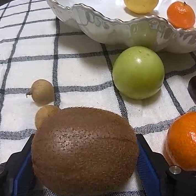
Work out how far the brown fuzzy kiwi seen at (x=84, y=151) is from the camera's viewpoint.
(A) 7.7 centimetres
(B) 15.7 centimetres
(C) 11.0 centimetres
A
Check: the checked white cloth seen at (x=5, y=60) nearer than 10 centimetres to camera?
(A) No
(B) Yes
A
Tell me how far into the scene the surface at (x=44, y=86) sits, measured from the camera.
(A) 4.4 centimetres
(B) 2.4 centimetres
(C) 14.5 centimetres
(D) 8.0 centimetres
C
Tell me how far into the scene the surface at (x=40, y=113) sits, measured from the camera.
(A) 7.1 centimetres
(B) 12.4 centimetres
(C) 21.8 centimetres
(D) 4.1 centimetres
B
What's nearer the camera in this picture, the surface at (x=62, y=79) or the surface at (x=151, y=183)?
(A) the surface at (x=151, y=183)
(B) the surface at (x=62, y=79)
A
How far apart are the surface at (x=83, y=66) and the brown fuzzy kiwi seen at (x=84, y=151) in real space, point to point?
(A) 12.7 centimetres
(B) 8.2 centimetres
A
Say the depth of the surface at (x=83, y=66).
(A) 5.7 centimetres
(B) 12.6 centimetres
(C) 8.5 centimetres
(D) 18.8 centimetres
D
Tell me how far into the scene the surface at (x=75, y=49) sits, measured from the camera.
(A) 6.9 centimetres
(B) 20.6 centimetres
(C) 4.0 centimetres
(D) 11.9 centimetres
B
